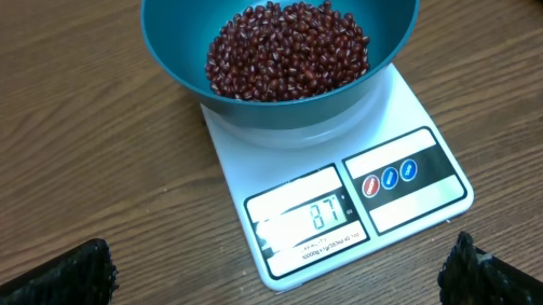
1. Where does the blue bowl at column 281, row 29 sit laterally compared with the fingertips?
Left by 0.3 centimetres
2. Tell me the sideways distance I'd have to cover to line up with the white scale at column 353, row 195.
Right by 4.6 centimetres
3. Estimate how much forward motion is left before the fingertips draw even with the blue bowl at column 281, row 29.
19.6 centimetres
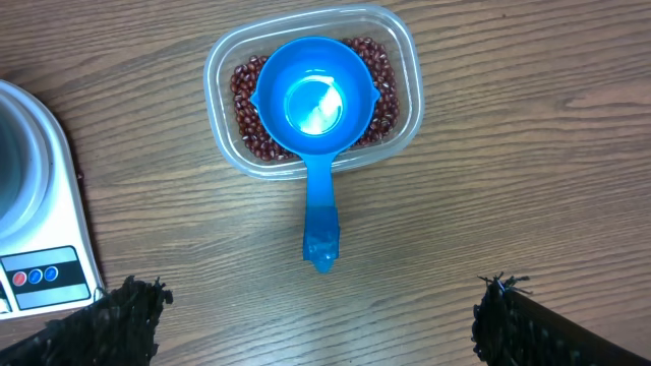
4. Where does the scoop at column 315, row 102 sit laterally compared with the fingertips?
Left by 0.7 centimetres
5. Tell me the sideways distance I'd have to cover to line up with the tub at column 402, row 61.
Right by 5.9 centimetres
6. Estimate how much forward motion is left before the fingertips draw even with the tub at column 402, row 61.
19.4 centimetres
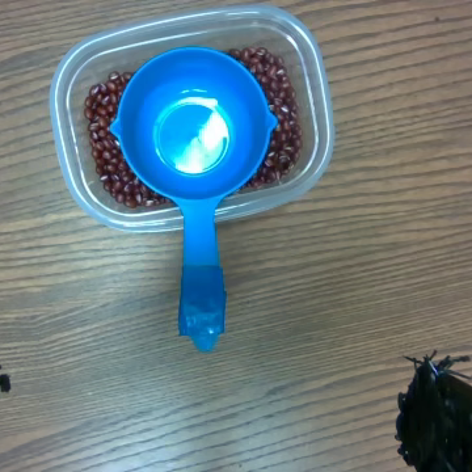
7. Where does the tub at column 317, row 118 sit laterally compared with the fingertips?
Right by 6.6 centimetres
8. Tell me the sideways distance I'd have to cover to line up with the scoop at column 193, row 156.
Left by 0.8 centimetres
9. Estimate how much forward motion is left before the fingertips draw even with the scoop at column 193, row 156.
20.1 centimetres
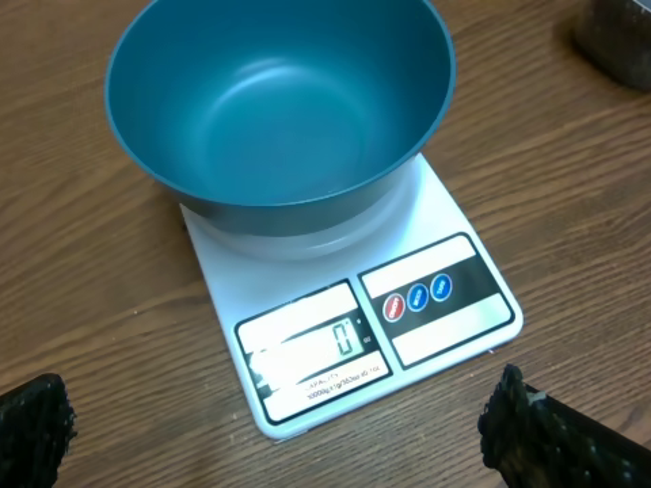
10. Where does the scale at column 448, row 290 sit laterally compared with the fingertips?
Right by 8.8 centimetres
11. Estimate how much forward motion is left before the fingertips draw even with the scale at column 448, row 290.
13.2 centimetres
